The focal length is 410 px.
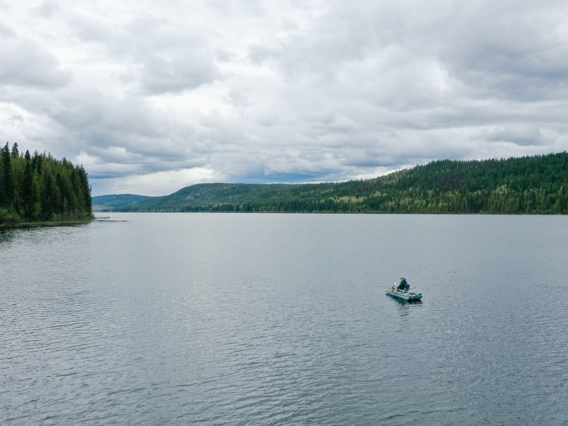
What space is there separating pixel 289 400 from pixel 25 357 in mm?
18834

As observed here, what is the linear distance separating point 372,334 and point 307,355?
749 cm

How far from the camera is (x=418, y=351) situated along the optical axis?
1208 inches

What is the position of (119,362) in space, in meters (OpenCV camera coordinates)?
(-11.12, 10.10, 27.74)

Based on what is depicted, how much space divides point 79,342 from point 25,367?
16.1 feet

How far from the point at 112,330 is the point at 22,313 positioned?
37.4 ft

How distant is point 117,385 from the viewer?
24.2 m

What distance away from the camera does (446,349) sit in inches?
1225

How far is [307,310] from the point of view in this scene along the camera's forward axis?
41.9 meters

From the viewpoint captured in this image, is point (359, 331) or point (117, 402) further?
point (359, 331)

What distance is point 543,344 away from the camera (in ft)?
105

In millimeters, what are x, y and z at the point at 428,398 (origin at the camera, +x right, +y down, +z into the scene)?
(8218, 10570, 23644)

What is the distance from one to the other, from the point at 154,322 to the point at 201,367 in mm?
11515

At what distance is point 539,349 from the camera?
30957mm

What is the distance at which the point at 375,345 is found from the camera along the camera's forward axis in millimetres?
31704

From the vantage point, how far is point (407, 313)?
1653 inches

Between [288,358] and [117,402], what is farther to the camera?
[288,358]

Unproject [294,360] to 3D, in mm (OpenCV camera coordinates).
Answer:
(710, 10184, 28556)

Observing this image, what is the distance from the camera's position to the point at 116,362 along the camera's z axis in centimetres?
2772

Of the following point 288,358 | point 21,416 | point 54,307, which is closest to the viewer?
point 21,416

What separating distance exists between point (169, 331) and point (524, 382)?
26.0 metres

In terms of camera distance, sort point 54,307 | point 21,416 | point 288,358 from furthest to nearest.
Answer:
point 54,307
point 288,358
point 21,416

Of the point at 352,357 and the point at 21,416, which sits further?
the point at 352,357
